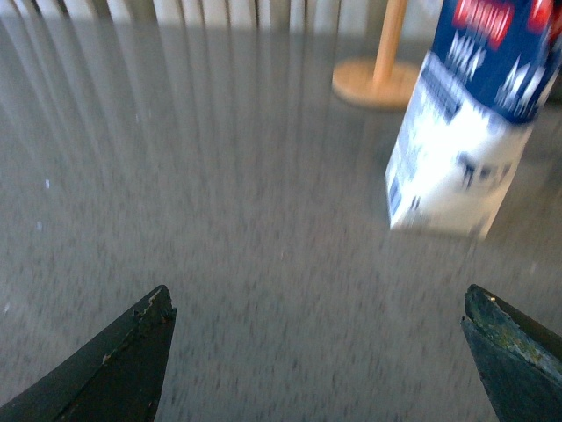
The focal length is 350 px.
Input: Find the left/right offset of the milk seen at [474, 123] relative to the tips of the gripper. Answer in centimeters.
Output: 10.0 cm to the right
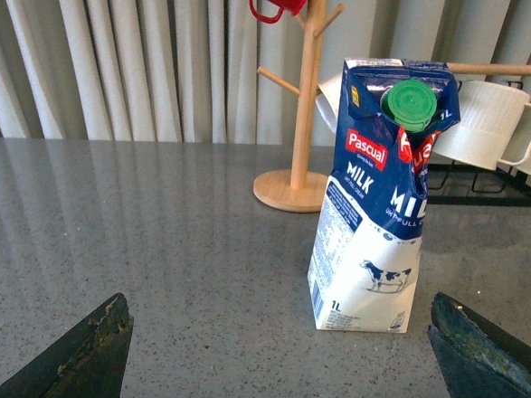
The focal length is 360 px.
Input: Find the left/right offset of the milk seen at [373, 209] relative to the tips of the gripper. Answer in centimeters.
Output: 7.8 cm to the right
